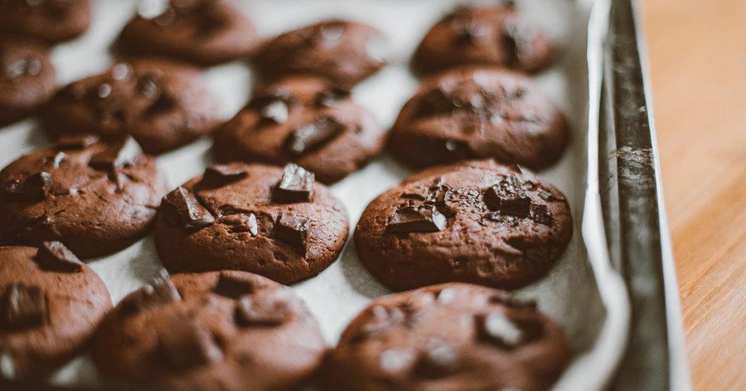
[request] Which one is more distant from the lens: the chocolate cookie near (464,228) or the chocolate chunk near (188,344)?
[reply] The chocolate cookie is further away.
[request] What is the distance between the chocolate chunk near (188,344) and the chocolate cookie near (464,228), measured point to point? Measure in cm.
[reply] About 10 cm apart.
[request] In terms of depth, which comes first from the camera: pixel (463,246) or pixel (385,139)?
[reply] Going with pixel (463,246).
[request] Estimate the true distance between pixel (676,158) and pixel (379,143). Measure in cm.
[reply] About 12 cm, straight-line.
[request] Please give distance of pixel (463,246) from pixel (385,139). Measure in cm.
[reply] Around 9 cm, point to point.
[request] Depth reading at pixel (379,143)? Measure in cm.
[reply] The camera is 39 cm from pixel (379,143).
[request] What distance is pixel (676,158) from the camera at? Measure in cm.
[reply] Depth: 39 cm.
